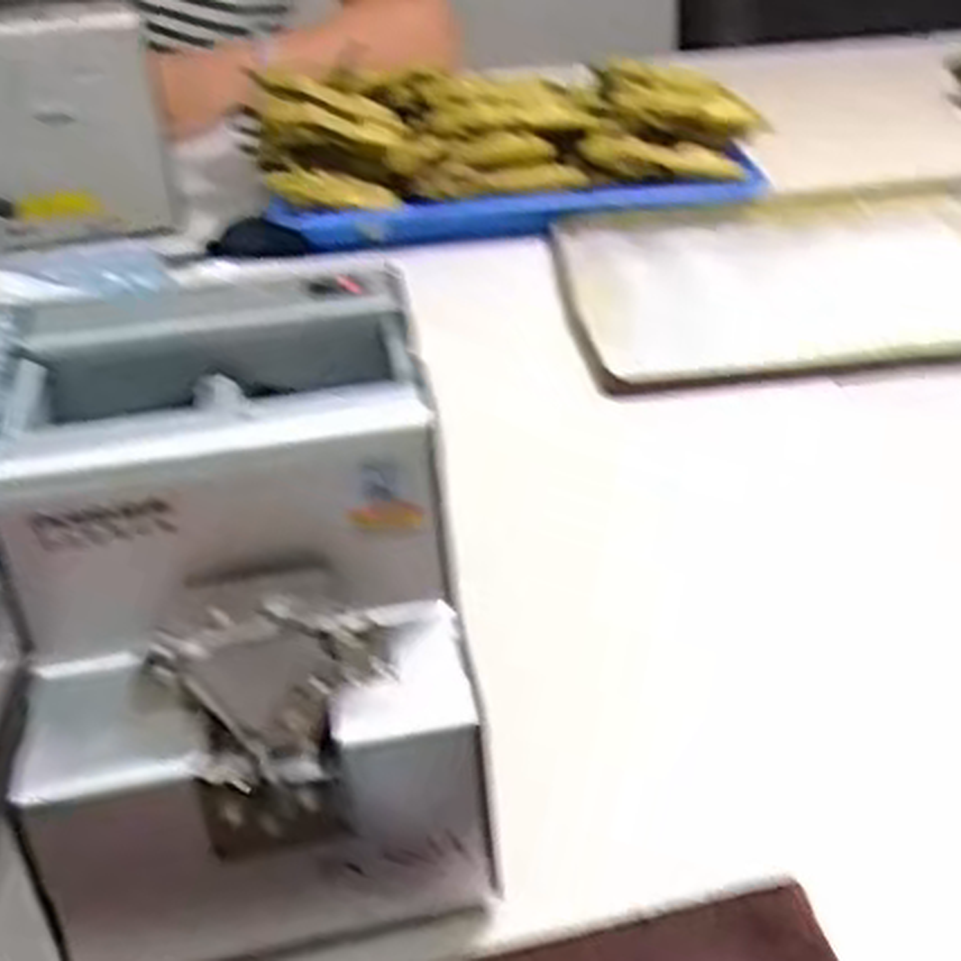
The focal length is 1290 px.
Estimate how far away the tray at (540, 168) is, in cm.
91.7
